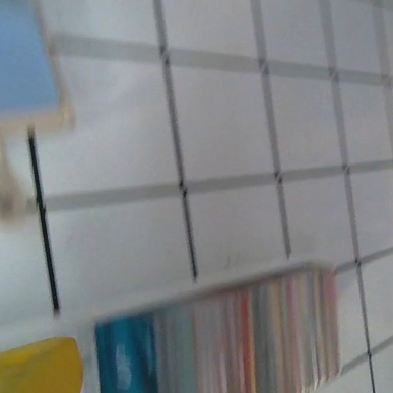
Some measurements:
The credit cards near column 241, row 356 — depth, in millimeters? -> 249 mm
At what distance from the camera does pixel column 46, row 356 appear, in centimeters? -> 8.2 cm
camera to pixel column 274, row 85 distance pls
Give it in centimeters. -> 36.1 cm
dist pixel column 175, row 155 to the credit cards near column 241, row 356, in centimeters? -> 14.7 cm
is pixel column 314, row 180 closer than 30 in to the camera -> yes
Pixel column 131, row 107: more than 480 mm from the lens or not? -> no
